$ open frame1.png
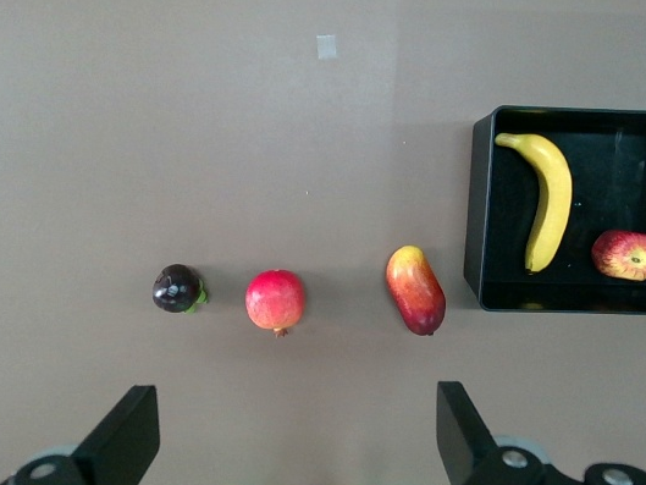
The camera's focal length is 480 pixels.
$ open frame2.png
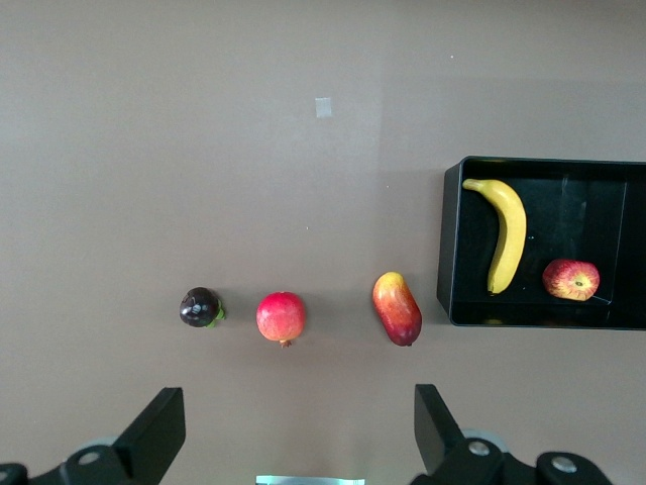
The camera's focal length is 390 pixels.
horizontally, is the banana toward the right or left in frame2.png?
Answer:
right
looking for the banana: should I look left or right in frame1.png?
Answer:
right
